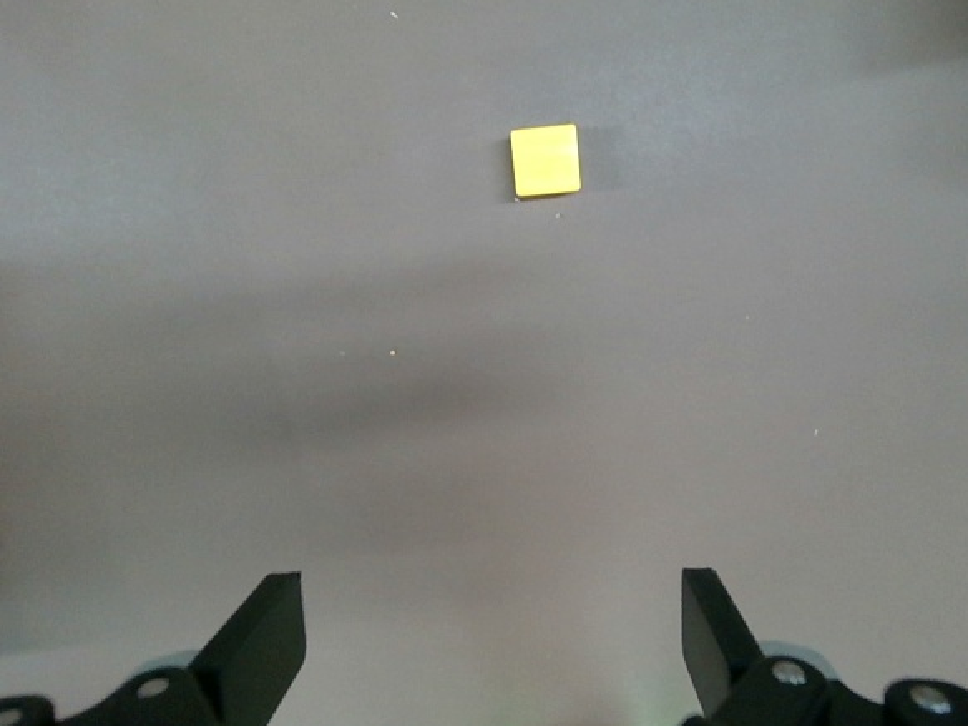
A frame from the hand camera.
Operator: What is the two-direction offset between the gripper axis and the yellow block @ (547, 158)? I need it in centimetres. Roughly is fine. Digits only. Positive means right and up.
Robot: [2, 16]
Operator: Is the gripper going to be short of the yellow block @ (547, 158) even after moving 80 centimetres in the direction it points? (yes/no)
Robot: No.
